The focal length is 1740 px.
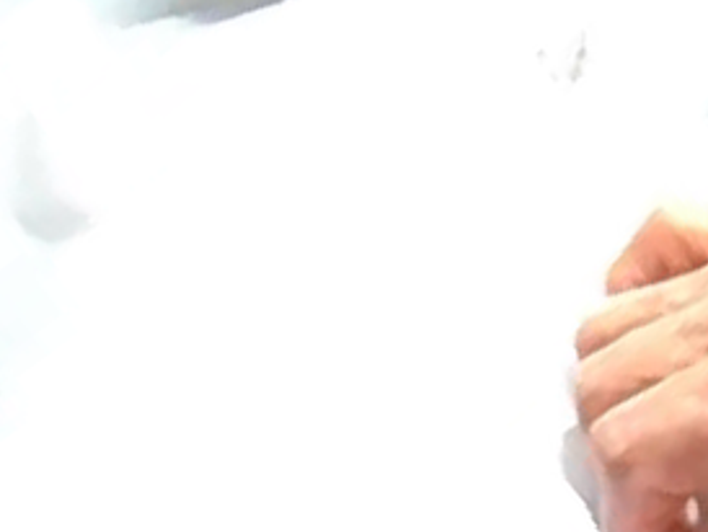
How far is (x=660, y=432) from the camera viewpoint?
1.087 ft

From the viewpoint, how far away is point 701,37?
513 millimetres

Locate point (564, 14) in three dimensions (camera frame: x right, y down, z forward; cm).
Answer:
(6.0, -7.2, 49.9)

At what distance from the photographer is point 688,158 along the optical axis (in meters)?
0.485

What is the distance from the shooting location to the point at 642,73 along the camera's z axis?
502 millimetres

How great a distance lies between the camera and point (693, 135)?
1.602 feet

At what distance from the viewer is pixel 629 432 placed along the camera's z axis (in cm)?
33.4

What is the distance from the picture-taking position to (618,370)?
0.356m

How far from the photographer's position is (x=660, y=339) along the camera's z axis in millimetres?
353

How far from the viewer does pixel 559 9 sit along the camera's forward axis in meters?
0.498
